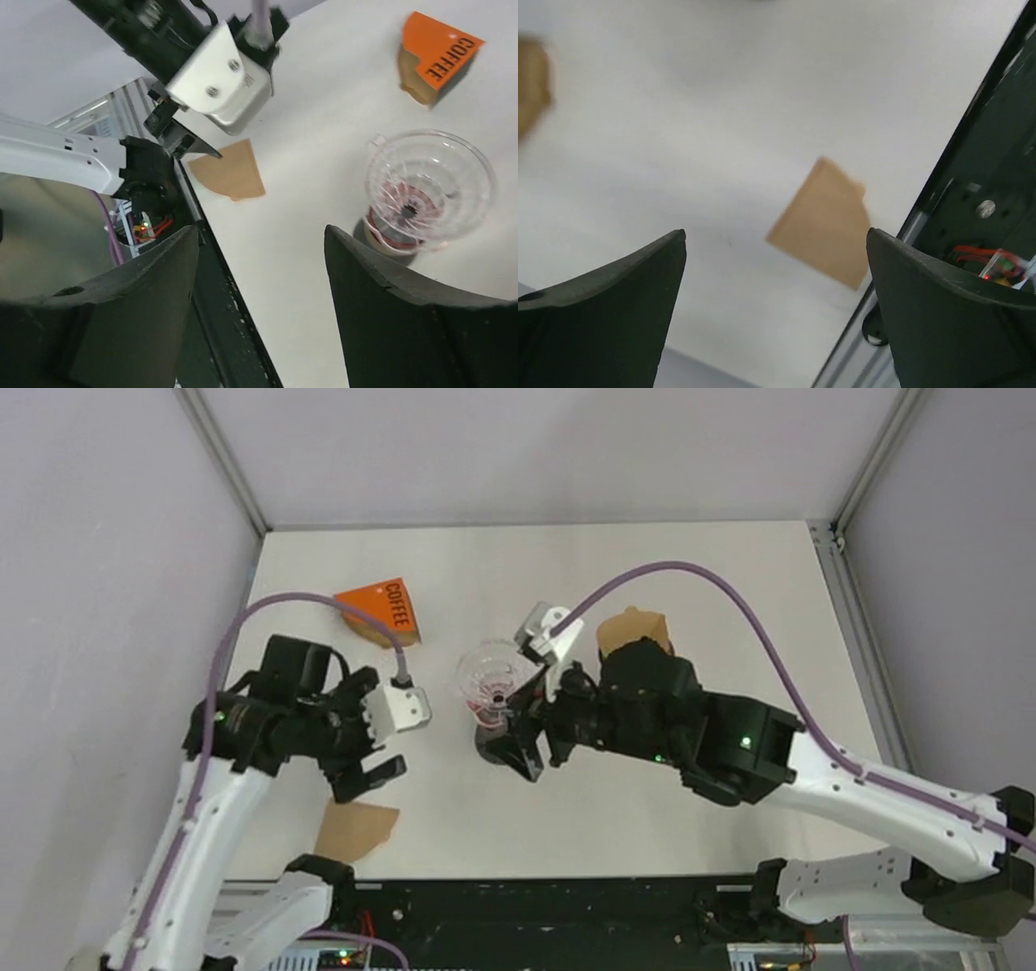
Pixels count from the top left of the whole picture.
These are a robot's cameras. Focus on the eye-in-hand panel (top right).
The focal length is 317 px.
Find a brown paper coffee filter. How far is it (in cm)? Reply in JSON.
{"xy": [823, 223], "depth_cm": 34.1}
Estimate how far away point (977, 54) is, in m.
0.27
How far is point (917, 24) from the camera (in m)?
0.27
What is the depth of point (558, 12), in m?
0.32
